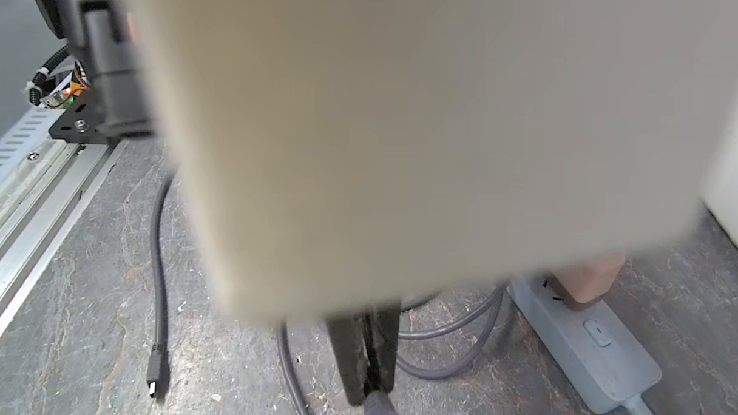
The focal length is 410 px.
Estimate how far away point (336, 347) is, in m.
0.110
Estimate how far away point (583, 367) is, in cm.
25.4
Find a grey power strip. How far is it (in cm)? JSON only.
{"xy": [605, 361], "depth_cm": 25.4}
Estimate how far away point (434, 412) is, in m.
0.259
